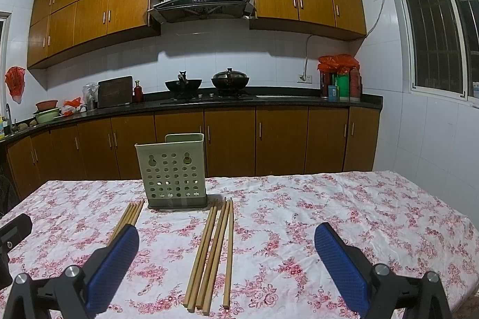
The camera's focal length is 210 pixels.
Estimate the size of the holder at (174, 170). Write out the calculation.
Real size ≈ 15.7 cm
Opposite edges: (169, 135), (174, 208)
Size in pixels = √((174 − 169)² + (208 − 135)²) = 73 px
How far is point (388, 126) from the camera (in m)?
1.452
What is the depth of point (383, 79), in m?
1.403
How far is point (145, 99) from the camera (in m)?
1.980
